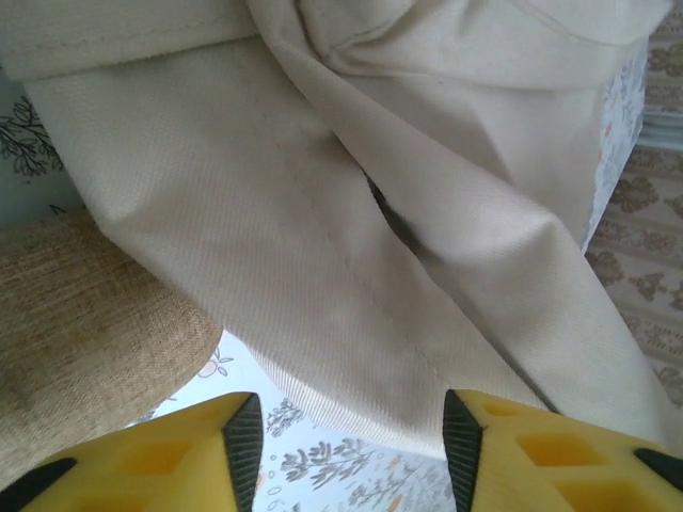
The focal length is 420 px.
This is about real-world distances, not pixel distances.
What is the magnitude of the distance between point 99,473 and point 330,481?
0.249 metres

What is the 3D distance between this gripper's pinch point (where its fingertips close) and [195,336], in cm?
5.7

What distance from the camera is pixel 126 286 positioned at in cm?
10.9

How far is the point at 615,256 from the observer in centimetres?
68.0

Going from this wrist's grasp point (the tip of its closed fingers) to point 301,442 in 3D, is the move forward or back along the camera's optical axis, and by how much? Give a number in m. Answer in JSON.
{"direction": "forward", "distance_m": 0.143}

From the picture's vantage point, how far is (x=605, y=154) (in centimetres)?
54.5

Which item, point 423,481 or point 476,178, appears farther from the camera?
point 423,481

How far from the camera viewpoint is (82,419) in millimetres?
103

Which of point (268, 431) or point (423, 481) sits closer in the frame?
point (268, 431)

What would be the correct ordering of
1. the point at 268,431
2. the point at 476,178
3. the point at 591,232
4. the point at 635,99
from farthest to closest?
the point at 591,232, the point at 635,99, the point at 268,431, the point at 476,178

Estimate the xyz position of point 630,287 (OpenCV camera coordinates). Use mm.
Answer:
(452, 49, 653)

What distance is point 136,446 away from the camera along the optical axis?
0.069 meters

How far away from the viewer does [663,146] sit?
68.6cm

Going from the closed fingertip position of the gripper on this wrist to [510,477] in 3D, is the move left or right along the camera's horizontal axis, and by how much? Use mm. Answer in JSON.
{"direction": "right", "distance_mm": 22}

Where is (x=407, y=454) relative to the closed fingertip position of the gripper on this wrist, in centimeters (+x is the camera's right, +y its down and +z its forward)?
(5.3, 14.2, 27.5)

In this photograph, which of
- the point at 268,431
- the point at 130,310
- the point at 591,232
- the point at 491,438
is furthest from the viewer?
the point at 591,232

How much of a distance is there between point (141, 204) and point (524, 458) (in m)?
0.098

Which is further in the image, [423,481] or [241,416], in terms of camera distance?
[423,481]

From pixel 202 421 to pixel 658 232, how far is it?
78.9 centimetres

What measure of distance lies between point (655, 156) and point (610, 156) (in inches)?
7.95

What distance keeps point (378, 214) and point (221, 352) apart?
9.0 centimetres

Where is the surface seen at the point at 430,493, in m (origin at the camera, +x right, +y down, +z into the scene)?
(0.096, 0.266, 0.463)

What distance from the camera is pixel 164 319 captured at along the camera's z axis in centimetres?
11.6

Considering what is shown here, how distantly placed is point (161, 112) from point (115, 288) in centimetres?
4.7

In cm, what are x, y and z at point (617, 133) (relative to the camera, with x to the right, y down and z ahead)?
(37.0, -16.7, 55.9)

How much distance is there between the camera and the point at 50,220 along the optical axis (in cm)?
10.4

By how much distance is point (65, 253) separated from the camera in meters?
0.100
